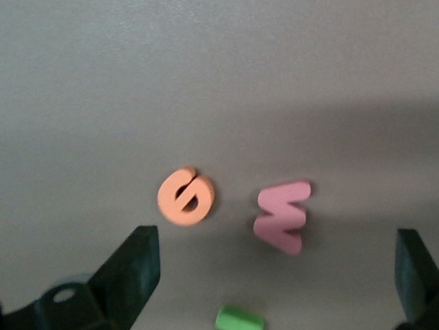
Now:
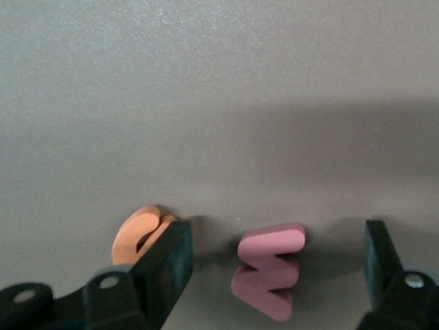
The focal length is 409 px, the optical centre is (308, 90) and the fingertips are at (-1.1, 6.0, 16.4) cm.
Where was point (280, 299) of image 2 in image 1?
[292, 238]
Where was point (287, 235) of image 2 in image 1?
[296, 187]
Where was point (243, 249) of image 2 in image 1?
[262, 199]
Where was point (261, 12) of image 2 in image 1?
[272, 11]
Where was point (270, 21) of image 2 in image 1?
[279, 18]
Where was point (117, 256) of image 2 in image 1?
[161, 202]
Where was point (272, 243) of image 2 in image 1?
[284, 193]
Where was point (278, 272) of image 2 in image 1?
[290, 216]
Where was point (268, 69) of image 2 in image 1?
[279, 57]
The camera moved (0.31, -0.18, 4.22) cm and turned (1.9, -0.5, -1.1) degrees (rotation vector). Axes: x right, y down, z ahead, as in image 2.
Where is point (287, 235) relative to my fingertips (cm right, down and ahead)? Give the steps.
Same point in image 1: (296, 187)
Lens distortion: small
Corrected for the turn = (296, 187) rotated by (-1.9, 0.5, 1.1) degrees = (297, 201)
Disparity in y = 201 - 235 = -34 px
Pixels from centre = 201 - 90 = 111 px
Depth = (focal length · move down - pixels from centre · move ahead) / disparity = (409 · (-0.18) - 111 · 4.22) / (-34) = (-73.62 - 468.42) / (-34) = -542.04 / (-34) = 15.9 cm
Right of the camera = (x - centre x) · depth / focal length = (287 - 308) · 15.9 / 409 = -0.8 cm
Down from the camera = (y - centre y) · depth / focal length = (235 - 90) · 15.9 / 409 = 5.6 cm
From the fingertips = (right, down, depth) - fingertips = (-0.8, 5.6, 15.9) - (-1.1, 6.0, 16.4) = (0.3, -0.4, -0.5) cm
Between the fingers? yes
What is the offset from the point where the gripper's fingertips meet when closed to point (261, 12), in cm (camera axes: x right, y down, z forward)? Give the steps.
Same point in image 1: (272, 11)
Lens distortion: small
Corrected for the turn = (272, 11) rotated by (-1.9, 0.5, 1.1) degrees = (277, 24)
Disparity in x = 277 - 261 = 16 px
Pixels from centre = 277 - 308 = -31 px
Depth = (focal length · move right - pixels from centre · move ahead) / disparity = (409 · 0.31 - (-31) · 4.22) / 16 = (126.79 - (-130.82)) / 16 = 257.61 / 16 = 16.1 cm
Right of the camera = (x - centre x) · depth / focal length = (261 - 308) · 16.1 / 409 = -1.9 cm
Down from the camera = (y - centre y) · depth / focal length = (12 - 90) · 16.1 / 409 = -3.1 cm
From the fingertips = (right, down, depth) - fingertips = (-1.9, -3.1, 16.1) - (-1.1, 6.0, 16.4) = (-0.8, -9.1, -0.3) cm
Between the fingers? no
